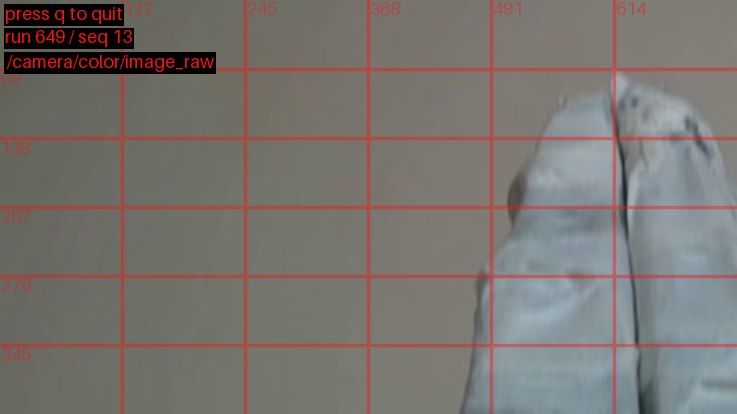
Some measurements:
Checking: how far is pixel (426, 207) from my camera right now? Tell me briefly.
Roughly 0.256 m from the viewpoint.
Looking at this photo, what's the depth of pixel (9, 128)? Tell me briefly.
Approximately 0.297 m.
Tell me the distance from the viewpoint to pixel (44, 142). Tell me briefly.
It's 0.292 m away.
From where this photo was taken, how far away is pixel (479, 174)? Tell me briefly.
0.261 m from the camera.
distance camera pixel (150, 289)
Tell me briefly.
It's 0.254 m away.
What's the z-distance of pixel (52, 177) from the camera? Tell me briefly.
About 0.283 m from the camera.
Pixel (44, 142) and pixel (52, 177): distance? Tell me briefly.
I'd say 0.015 m.
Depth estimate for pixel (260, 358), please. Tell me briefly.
It's 0.236 m away.
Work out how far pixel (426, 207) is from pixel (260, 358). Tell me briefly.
Best guess: 0.060 m.
